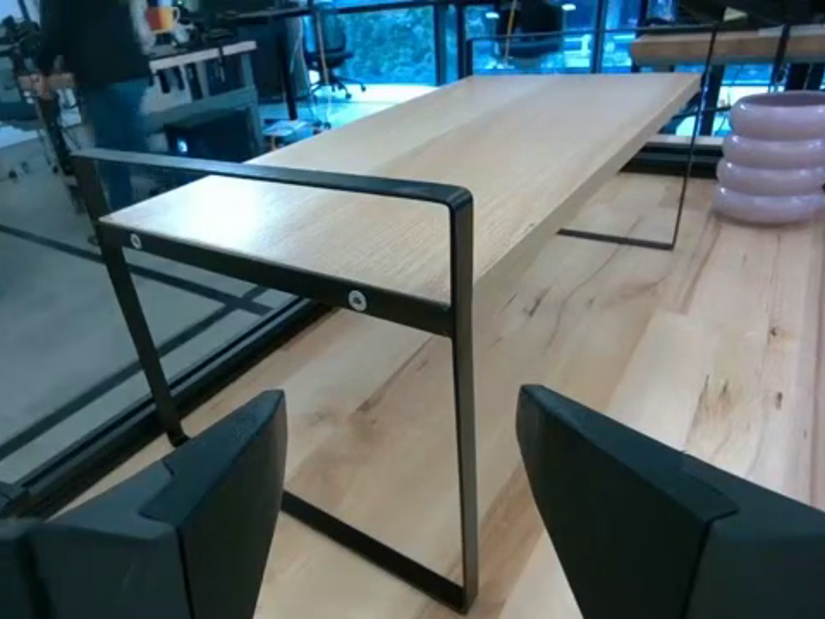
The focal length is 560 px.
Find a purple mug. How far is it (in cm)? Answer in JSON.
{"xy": [786, 122], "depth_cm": 47.5}
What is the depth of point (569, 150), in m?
0.285
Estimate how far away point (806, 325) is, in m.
0.376
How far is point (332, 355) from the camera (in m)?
0.416
